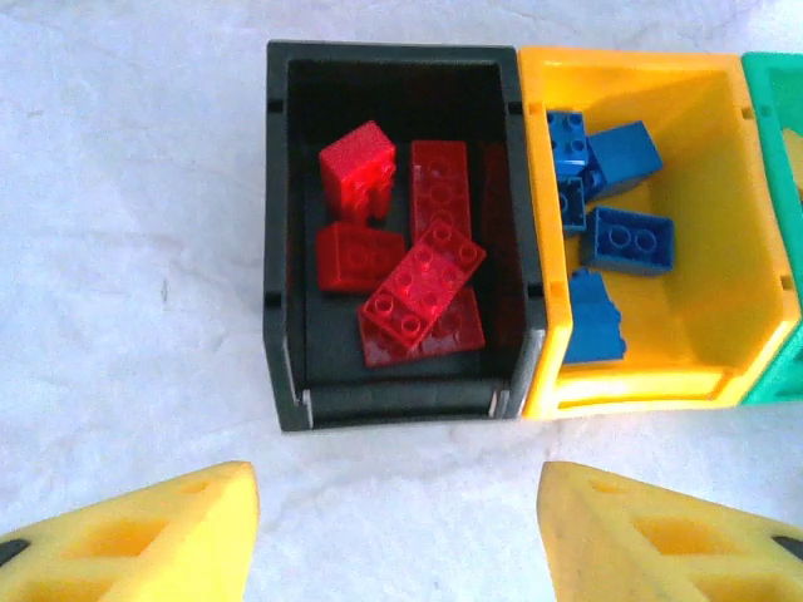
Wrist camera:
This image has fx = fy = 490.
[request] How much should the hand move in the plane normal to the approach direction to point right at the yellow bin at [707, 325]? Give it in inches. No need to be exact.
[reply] It's 7in right and 2in down.
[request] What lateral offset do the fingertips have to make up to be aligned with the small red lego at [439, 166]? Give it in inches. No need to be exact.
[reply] My estimate is 1in right.
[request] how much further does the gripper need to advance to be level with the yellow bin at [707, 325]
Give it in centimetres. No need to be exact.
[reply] About 17cm, forward only.
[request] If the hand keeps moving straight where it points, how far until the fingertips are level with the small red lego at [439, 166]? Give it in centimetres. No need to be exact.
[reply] 22cm forward.
